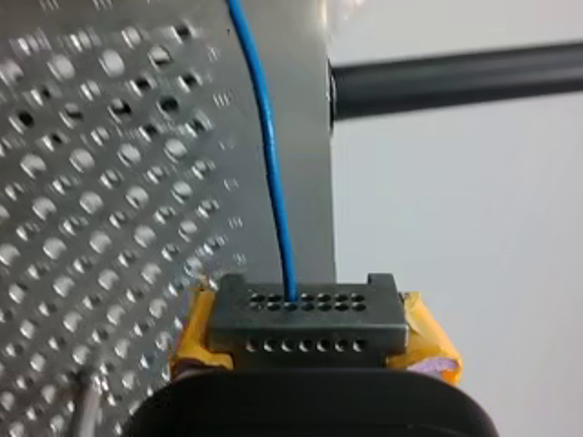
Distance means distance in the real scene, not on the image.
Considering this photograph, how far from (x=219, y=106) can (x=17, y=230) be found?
0.11 metres

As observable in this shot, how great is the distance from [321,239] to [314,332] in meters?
0.17

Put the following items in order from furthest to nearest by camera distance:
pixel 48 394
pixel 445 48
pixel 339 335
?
1. pixel 445 48
2. pixel 48 394
3. pixel 339 335

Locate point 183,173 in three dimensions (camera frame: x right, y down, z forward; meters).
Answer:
(-0.050, -0.020, 0.252)

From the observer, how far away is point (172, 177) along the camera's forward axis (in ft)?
0.83

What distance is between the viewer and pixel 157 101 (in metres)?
0.24

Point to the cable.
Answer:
(268, 155)

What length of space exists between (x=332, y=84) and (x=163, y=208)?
0.347 feet

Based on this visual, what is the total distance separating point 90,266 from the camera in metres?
0.26

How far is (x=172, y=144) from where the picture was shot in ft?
0.81

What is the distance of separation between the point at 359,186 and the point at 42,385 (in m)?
0.20

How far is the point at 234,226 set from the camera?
0.872 ft

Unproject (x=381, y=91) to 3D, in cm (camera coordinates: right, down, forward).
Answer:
(4.7, -6.5, 28.5)

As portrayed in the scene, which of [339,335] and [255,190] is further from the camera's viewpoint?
[255,190]

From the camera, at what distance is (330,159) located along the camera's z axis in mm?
263

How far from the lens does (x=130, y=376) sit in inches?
11.20

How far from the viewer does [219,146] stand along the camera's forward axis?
0.25 m

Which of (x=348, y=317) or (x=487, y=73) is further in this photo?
(x=487, y=73)
